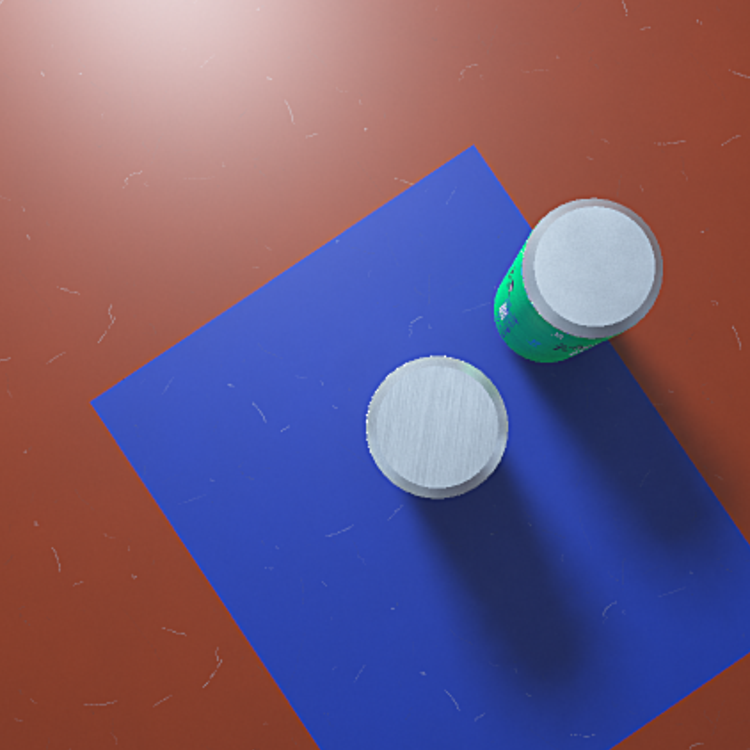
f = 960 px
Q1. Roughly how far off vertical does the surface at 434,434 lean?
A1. 90°

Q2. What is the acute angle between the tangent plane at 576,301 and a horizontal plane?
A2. 0°

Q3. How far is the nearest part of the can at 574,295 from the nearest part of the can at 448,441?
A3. 3.0 cm

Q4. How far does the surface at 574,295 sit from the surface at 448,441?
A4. 7.2 cm

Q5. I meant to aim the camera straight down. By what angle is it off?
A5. 4°

